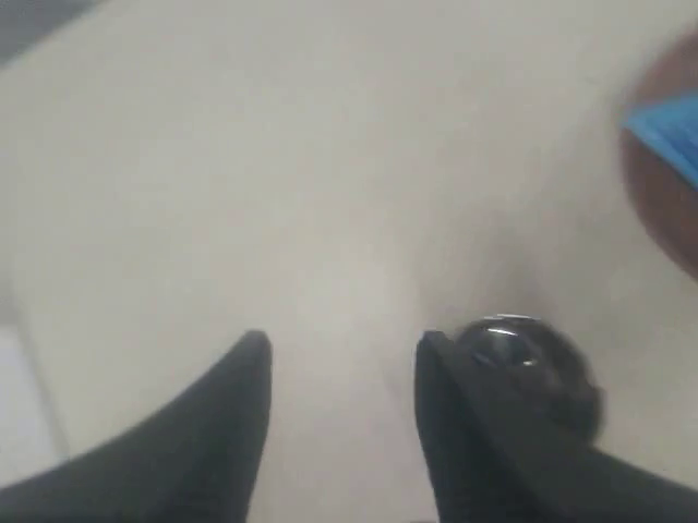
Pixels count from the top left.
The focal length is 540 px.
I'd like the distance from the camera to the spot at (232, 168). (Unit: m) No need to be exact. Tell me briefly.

Depth: 0.38 metres.

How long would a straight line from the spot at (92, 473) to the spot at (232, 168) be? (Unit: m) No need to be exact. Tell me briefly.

Best guess: 0.33 metres.

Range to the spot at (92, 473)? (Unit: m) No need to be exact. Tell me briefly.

I'd say 0.06 metres.

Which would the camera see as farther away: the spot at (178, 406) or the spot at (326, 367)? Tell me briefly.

My answer is the spot at (326, 367).

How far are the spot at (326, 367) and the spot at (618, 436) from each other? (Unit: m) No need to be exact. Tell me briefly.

About 0.17 metres apart.

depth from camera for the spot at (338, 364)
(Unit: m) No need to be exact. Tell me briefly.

Depth: 0.34 metres.

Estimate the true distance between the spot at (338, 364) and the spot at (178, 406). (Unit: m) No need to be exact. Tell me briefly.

Estimated: 0.27 metres.

